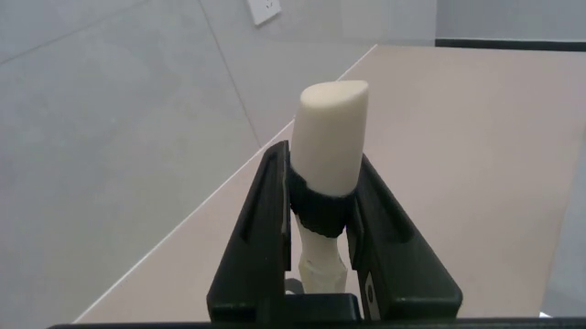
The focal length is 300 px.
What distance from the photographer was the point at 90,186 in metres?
0.477

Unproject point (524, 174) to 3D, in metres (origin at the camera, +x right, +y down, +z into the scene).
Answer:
(0.437, 0.013, 0.554)

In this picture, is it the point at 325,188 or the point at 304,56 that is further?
the point at 304,56

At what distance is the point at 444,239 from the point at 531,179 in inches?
8.58

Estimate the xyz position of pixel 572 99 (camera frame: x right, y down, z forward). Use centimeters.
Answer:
(64.4, -15.5, 67.6)

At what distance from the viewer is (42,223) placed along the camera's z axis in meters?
0.441

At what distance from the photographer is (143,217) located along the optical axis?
565mm

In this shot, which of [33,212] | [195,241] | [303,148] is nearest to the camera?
[303,148]

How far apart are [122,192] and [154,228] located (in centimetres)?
10.5

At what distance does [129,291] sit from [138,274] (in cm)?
3.4

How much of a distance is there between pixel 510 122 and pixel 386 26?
64.6cm

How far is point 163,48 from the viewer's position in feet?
1.662

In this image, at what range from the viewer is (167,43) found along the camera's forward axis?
1.672 feet

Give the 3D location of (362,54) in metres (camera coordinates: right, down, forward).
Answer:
(0.248, -0.393, 1.041)

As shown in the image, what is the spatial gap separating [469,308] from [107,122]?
600mm

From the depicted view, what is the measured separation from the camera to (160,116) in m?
0.537

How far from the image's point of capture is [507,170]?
56.8 cm

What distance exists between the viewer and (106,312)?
52.3 cm

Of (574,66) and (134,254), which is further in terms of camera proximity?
(574,66)

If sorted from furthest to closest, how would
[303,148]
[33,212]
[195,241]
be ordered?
[195,241] > [33,212] > [303,148]

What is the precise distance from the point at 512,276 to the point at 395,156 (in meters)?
0.311

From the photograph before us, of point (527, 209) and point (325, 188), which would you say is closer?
point (325, 188)

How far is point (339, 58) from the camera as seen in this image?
0.931 meters
